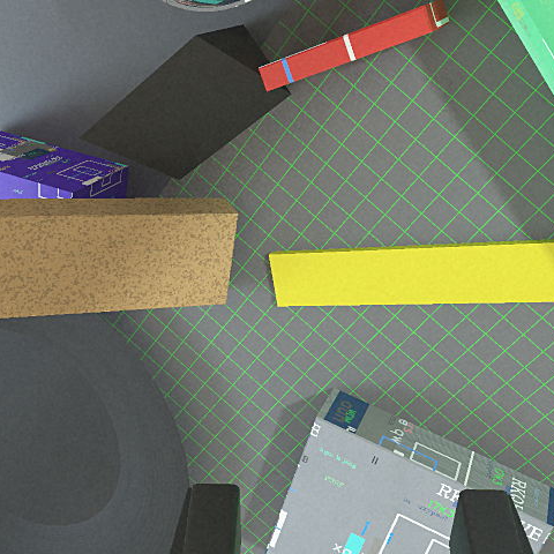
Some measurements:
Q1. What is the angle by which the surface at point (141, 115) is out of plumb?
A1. Around 37 degrees

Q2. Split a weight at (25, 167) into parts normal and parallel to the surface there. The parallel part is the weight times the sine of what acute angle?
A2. Around 90 degrees

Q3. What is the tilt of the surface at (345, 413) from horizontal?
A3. Around 90 degrees

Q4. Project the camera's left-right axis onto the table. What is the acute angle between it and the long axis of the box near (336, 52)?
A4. Around 21 degrees

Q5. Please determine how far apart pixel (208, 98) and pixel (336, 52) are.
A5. Around 0.07 m

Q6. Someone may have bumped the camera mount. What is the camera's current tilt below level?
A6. Around 60 degrees

